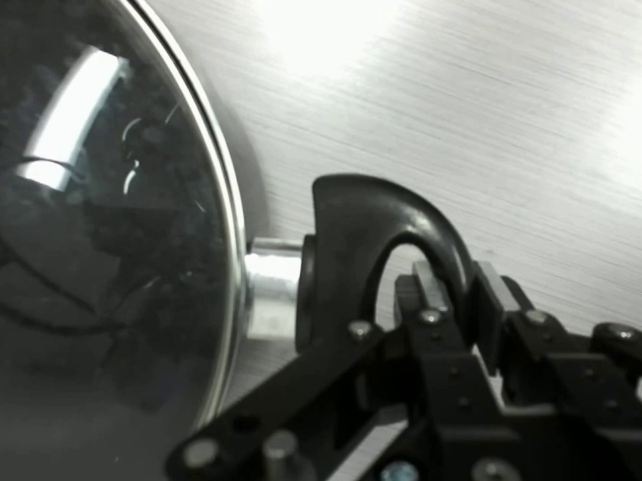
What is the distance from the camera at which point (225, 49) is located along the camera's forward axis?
25.4cm

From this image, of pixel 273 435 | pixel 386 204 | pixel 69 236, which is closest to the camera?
pixel 273 435

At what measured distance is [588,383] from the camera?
92 millimetres

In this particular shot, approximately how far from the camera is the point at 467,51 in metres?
0.246

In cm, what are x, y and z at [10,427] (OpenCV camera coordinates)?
(-15.2, 9.3, 25.5)

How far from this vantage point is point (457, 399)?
9.0cm

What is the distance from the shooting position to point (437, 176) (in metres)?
0.256

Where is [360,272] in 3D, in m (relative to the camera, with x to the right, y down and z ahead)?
(0.013, 0.010, 0.158)

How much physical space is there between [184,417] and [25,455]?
8.2 cm

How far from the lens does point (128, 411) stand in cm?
25.0

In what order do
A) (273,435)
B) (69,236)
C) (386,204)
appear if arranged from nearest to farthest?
1. (273,435)
2. (386,204)
3. (69,236)

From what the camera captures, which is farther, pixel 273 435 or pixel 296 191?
pixel 296 191

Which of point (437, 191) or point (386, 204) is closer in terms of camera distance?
point (386, 204)

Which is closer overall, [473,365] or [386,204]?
[473,365]

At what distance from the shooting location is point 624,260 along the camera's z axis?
0.835ft

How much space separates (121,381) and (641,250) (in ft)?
0.913

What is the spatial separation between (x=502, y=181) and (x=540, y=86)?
0.052 metres

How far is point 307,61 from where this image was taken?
0.827 ft

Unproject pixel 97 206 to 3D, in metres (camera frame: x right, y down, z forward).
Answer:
(-0.104, -0.016, 0.238)

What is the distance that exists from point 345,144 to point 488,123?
7.6 cm

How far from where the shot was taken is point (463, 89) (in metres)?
0.249

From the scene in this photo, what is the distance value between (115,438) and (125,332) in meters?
0.054
